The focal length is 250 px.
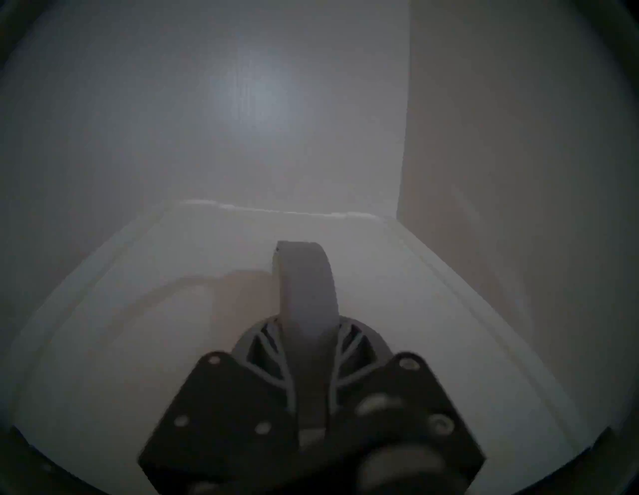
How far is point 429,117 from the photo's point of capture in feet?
1.181

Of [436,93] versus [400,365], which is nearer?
[400,365]

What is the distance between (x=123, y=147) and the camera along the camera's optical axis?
1.079 feet

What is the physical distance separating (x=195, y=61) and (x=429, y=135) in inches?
14.89

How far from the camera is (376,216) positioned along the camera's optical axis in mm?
463

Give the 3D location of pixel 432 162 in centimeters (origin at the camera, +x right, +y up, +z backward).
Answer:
(18.2, 12.8, -36.5)

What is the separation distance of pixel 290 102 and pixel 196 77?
0.486ft

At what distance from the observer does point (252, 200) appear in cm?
40.2

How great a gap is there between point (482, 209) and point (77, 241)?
617 millimetres

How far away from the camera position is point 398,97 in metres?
0.402

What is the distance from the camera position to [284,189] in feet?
1.339

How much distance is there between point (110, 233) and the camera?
0.360 m

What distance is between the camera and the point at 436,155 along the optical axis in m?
0.356

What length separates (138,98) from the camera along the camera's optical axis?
1.028 feet

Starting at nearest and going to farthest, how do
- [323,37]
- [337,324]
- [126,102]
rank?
[337,324] → [126,102] → [323,37]

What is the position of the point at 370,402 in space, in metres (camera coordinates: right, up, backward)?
(0.015, -0.043, -0.061)

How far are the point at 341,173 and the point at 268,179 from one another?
0.128m

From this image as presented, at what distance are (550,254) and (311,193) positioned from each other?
0.338m

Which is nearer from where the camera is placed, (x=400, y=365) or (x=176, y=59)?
(x=400, y=365)

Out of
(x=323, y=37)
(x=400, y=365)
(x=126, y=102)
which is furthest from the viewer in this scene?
(x=323, y=37)

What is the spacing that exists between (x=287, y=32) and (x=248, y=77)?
9.7cm

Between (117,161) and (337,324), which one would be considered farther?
(117,161)

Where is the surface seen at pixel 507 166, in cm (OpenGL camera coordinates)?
(21.4, 8.7, -24.2)
